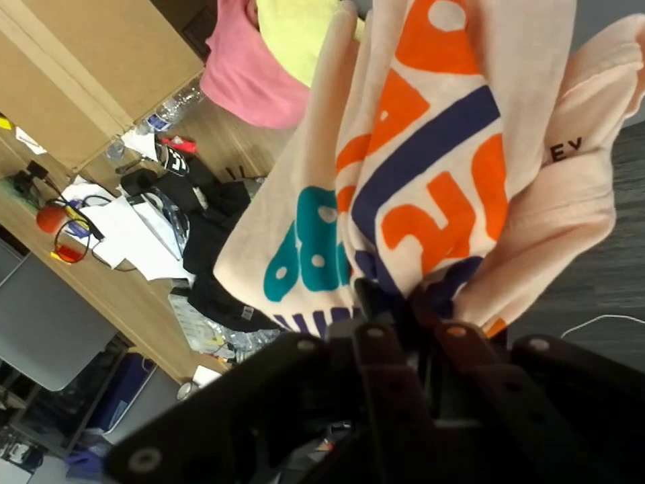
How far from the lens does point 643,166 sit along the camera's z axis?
167.8 centimetres

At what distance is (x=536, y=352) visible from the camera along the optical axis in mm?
120

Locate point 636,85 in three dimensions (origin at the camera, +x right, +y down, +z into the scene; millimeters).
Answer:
(103, -52, 167)

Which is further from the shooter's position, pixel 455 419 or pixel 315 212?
pixel 315 212

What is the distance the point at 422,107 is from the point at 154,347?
1848 mm

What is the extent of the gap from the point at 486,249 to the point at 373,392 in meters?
0.080

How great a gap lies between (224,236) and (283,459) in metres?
0.951

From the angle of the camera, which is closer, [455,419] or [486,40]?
[455,419]

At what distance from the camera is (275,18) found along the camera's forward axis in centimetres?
41.2

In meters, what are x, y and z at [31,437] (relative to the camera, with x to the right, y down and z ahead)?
(-1.565, 1.053, 2.568)

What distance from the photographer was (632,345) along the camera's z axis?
2250 millimetres

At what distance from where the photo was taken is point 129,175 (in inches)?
44.86

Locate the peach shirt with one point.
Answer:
[438, 167]

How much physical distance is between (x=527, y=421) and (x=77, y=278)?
5.642 ft

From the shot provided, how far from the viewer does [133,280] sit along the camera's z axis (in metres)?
1.514

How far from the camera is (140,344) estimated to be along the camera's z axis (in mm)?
1844

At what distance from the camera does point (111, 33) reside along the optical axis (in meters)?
0.582

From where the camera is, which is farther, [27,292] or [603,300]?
[603,300]
